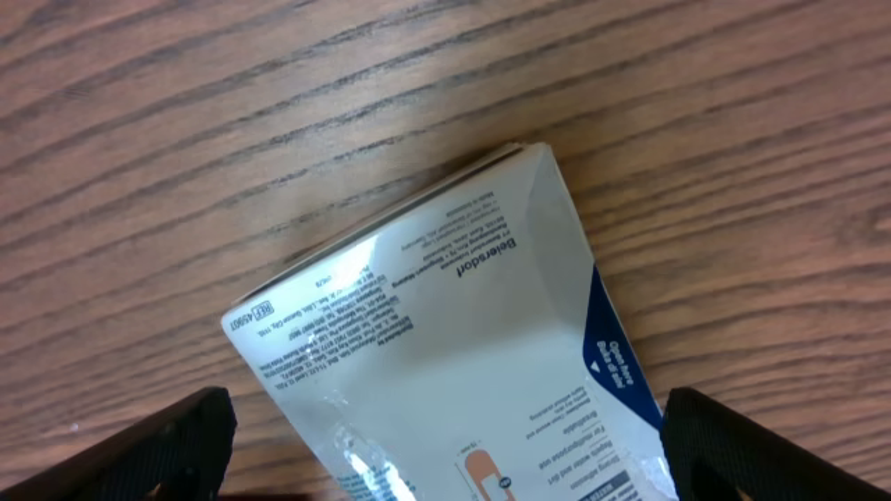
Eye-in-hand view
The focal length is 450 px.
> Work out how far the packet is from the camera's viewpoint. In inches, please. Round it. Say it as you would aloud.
four inches
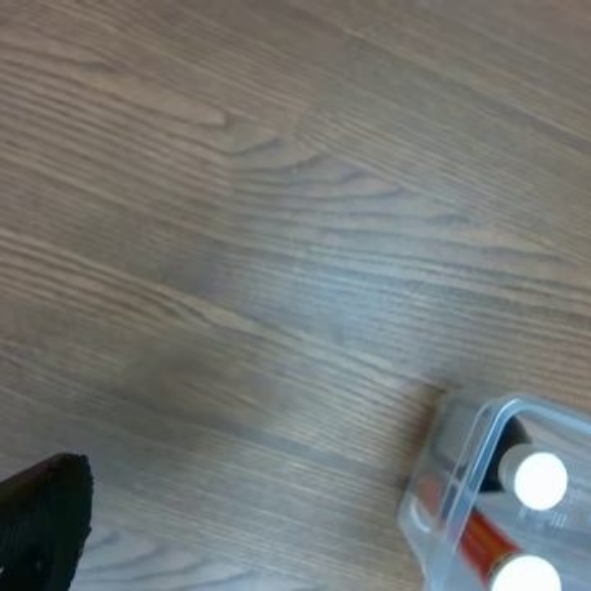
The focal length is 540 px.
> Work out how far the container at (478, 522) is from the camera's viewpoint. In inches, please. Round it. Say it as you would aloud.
twelve inches
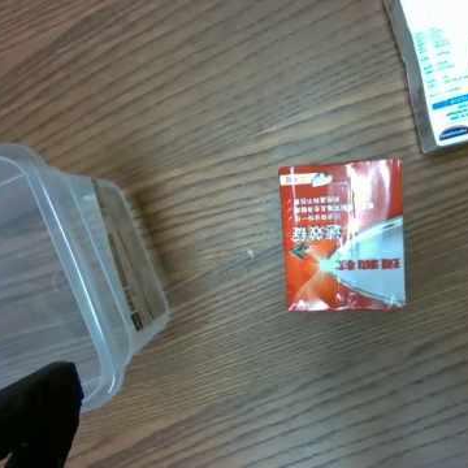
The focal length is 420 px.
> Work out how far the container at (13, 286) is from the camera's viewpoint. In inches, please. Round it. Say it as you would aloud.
twelve inches
